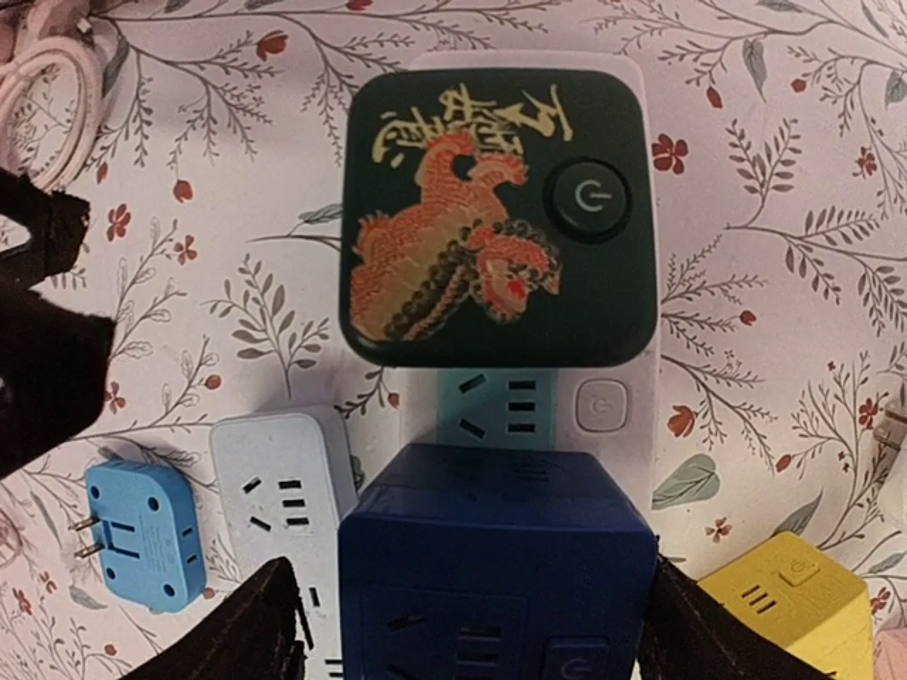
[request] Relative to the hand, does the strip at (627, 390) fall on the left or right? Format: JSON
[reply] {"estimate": "right"}
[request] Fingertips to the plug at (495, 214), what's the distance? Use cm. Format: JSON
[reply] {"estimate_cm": 7.4}
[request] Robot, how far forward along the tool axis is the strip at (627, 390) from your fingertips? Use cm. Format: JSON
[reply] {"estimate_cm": 5.9}
